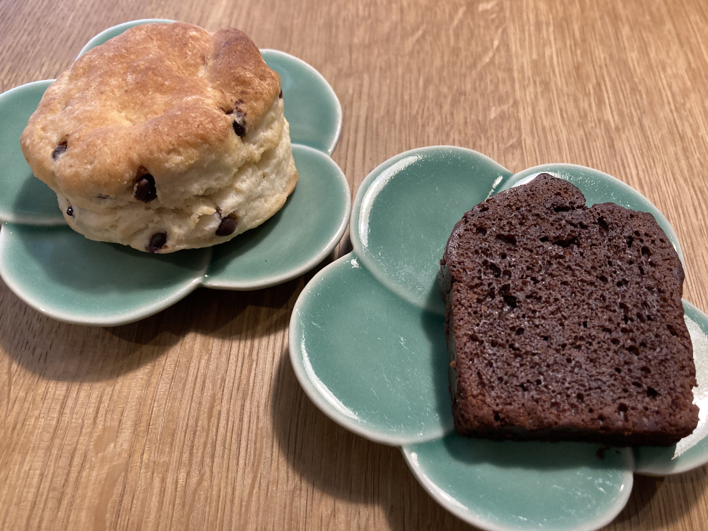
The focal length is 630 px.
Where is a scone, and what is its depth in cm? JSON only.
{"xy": [165, 139], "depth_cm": 16.1}
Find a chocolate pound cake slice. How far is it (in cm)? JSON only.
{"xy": [566, 322], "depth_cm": 16.7}
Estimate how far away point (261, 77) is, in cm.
18.1
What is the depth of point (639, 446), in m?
0.16
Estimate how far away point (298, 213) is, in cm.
19.8
